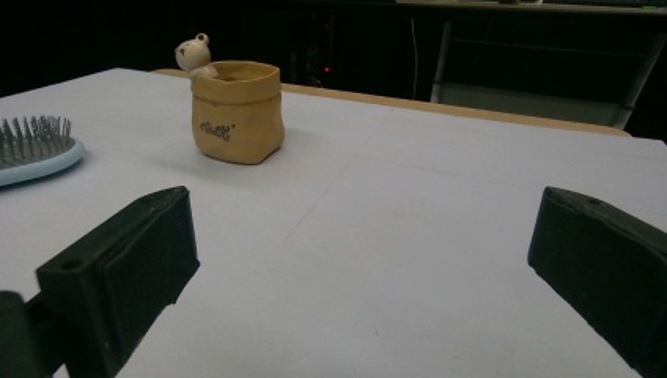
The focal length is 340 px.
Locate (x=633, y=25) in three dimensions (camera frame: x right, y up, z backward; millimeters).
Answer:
(795, 431, -901)

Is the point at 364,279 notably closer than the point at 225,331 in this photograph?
No

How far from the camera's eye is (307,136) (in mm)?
368

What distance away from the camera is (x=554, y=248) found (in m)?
0.082

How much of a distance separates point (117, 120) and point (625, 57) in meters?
1.751

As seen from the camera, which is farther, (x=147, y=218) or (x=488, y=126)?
(x=488, y=126)

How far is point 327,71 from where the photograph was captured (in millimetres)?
2039

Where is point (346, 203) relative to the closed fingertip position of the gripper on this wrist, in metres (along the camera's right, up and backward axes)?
(0.002, -0.005, -0.150)

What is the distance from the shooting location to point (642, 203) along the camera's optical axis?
267mm

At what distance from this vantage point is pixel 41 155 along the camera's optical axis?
11.32 inches

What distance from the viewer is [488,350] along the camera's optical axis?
0.530ft

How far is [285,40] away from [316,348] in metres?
1.639

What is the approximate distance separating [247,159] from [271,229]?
3.77 inches

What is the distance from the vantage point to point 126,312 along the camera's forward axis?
6.1 cm

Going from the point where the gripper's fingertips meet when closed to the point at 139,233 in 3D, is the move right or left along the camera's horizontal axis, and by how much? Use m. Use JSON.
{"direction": "left", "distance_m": 0.046}

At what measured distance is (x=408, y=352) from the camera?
16.1 centimetres

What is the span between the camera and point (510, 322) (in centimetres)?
17.4

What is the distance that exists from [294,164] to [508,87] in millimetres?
1580

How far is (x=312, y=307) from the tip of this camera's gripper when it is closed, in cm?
9.1

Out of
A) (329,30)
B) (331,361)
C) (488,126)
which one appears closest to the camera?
(331,361)

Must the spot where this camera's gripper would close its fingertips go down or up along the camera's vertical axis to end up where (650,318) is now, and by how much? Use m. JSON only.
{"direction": "down", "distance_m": 0.017}

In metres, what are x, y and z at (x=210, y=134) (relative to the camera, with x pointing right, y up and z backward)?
(-0.109, 0.048, -0.303)

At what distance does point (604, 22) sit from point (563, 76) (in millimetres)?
620

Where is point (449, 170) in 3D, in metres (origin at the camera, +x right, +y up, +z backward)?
(0.104, 0.016, -0.307)

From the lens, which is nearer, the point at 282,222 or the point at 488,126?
the point at 282,222

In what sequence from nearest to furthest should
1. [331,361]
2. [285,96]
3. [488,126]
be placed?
1. [331,361]
2. [488,126]
3. [285,96]

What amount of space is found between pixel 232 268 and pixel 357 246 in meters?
0.079
